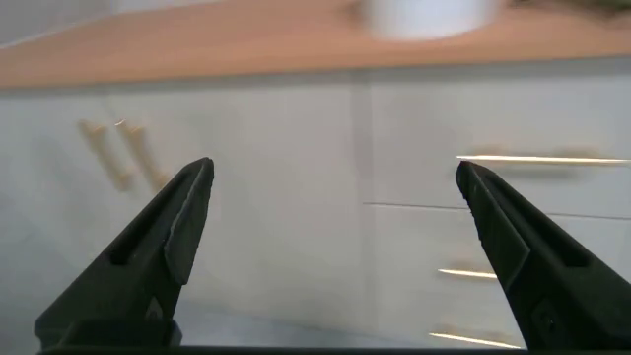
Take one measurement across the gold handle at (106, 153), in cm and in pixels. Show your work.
Real size ≈ 13.8 cm
Endpoints: (89, 122), (127, 189)
Size in pixels = sqrt((127 - 89)^2 + (189 - 122)^2) = 77 px
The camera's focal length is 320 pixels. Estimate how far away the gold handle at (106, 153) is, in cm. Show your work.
Depth = focal length * real size / size in pixels = 320 * 13.8 / 77 = 57.4 cm
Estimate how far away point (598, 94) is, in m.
0.34
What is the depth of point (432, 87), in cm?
37.3
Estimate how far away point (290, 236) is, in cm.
60.1
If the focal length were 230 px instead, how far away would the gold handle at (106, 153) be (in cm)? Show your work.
Depth = focal length * real size / size in pixels = 230 * 13.8 / 77 = 41.2 cm
